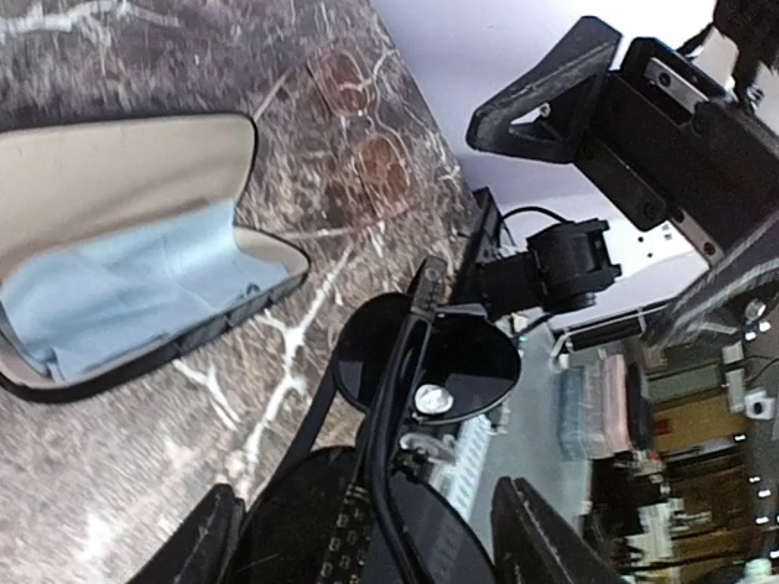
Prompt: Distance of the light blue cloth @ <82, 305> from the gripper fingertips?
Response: 12.7 cm

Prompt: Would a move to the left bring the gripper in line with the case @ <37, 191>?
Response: Yes

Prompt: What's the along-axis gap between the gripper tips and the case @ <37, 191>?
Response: 8.7 cm

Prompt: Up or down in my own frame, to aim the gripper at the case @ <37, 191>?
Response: Up

